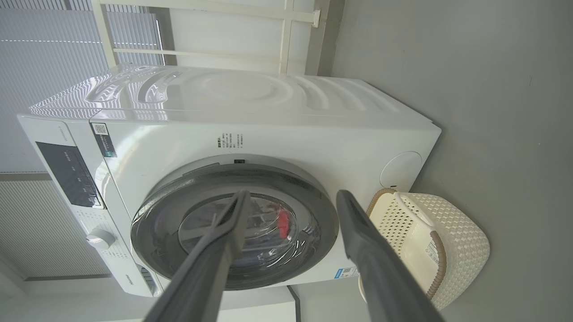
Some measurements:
hey which is further back, point (374, 19) or point (400, 110) Answer: point (374, 19)
Depth estimate for point (410, 67), please. Use inches. Leave out the unit. Answer: 22.7
How far is point (182, 196) away from point (400, 110)? Use inches. Leave out the unit. Answer: 20.0
Judging from the image, how far is point (410, 67) from point (263, 87)? Use inches. Leave out the unit. Answer: 15.6
